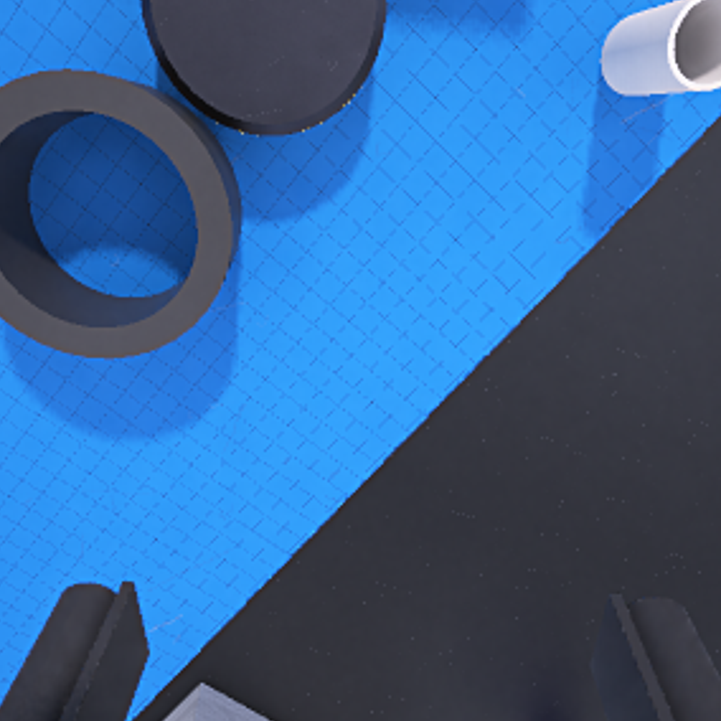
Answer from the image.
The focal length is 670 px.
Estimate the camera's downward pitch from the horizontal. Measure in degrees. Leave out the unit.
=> 70
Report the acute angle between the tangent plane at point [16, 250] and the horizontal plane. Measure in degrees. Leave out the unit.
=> 90
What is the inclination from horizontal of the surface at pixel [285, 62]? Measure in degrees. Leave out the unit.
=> 0
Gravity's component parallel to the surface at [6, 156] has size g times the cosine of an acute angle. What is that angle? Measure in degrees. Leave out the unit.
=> 1
